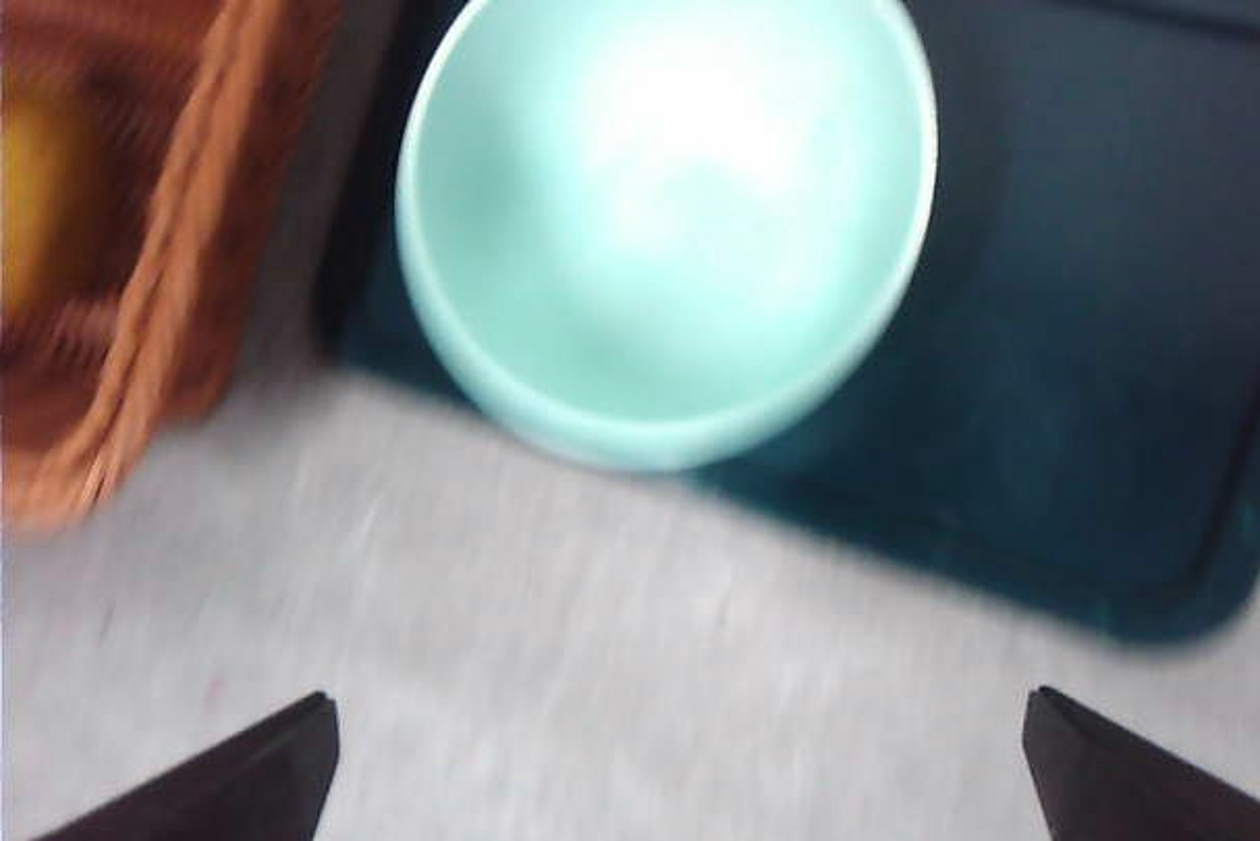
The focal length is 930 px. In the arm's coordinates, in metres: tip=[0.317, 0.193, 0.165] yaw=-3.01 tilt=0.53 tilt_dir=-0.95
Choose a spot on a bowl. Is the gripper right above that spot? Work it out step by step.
Bowl: at (665, 219)
Where the gripper would land: (812, 650)
Error right in the image ≈ -0.037 m
Error up in the image ≈ 0.117 m
Image right, in the arm's axes = (cos(yaw), sin(yaw)) = (cos(-3.01), sin(-3.01)) = (-0.991, -0.131)
Image up, in the arm's axes = (-sin(yaw), cos(yaw)) = (0.131, -0.991)
Move = error right × image right + error up × image up = -0.037 × (-0.991, -0.131) + 0.117 × (0.131, -0.991) = (0.052, -0.111) m
Target = tip + move = (0.317, 0.193) + (0.052, -0.111) = (0.369, 0.082) m
Distance to move = √(0.052² + (-0.111)²) = 0.123 m
Lined up (within 0.02 m)? 0.123 ≥ 0.02, so no
